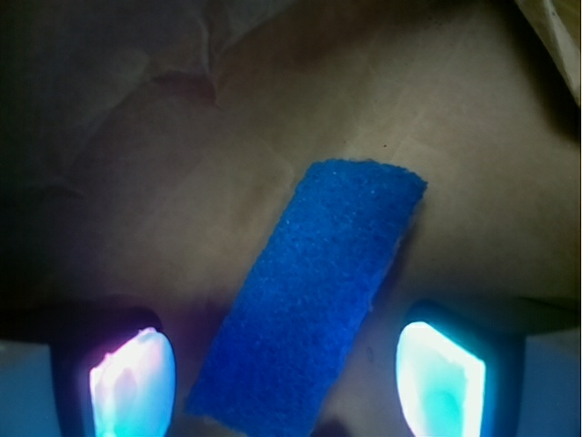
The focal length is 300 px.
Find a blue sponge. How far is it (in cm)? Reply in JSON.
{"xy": [279, 350], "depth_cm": 6.4}
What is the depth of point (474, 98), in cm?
7.9
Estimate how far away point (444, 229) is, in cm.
7.6
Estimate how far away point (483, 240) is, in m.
0.073
